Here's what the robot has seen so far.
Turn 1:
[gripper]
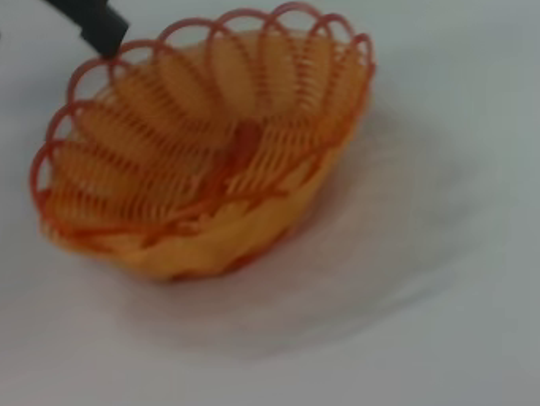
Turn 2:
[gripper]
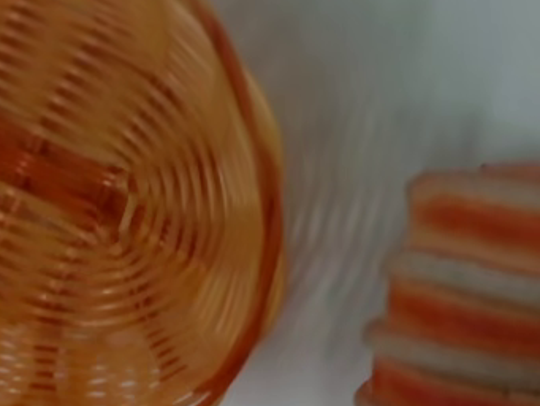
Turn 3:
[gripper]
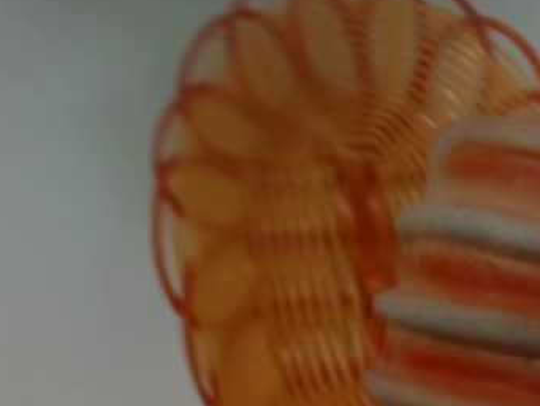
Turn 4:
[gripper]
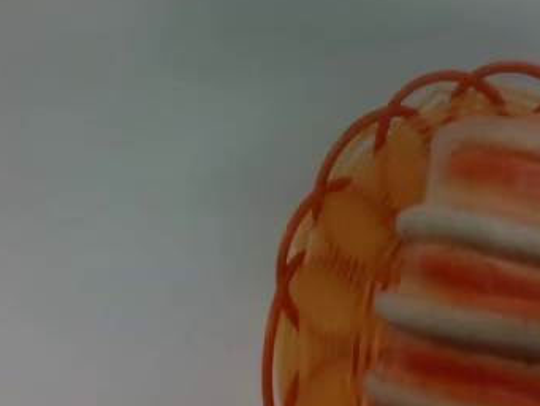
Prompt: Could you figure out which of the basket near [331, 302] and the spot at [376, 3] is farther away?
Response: the spot at [376, 3]

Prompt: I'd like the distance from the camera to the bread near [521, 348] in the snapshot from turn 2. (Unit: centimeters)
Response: about 19.0 cm

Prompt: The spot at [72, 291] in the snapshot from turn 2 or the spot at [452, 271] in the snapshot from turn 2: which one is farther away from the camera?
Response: the spot at [72, 291] in the snapshot from turn 2

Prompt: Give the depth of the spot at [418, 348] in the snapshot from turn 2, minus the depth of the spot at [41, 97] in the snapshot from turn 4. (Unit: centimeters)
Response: -11.2 cm

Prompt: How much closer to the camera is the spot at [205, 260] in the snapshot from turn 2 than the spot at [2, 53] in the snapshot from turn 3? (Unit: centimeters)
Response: 10.4 cm

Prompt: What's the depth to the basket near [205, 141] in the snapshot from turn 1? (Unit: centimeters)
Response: about 43.9 cm

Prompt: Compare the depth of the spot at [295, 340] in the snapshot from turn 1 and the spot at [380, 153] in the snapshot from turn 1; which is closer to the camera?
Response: the spot at [295, 340] in the snapshot from turn 1

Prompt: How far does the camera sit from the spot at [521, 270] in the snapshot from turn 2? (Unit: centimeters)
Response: about 19.1 cm

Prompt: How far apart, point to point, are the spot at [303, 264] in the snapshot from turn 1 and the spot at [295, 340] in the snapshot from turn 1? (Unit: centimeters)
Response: about 4.2 cm

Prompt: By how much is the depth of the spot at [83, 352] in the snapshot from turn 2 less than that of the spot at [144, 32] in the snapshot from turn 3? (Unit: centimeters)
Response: 10.1 cm

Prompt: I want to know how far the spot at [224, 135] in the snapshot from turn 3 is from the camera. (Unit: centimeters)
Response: about 32.1 cm

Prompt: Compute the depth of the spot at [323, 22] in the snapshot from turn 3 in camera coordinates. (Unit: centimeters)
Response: about 33.9 cm

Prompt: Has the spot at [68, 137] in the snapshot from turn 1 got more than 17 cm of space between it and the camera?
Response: yep

